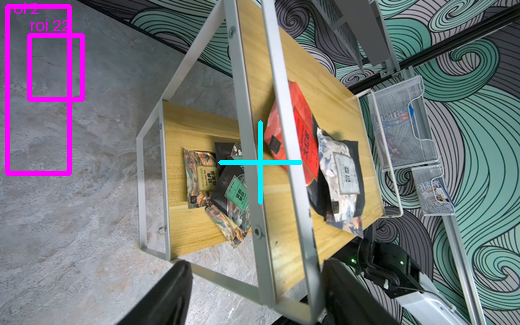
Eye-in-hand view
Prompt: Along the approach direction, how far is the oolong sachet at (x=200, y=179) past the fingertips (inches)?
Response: approx. 6.5 inches

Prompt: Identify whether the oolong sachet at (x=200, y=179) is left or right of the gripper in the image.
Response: left

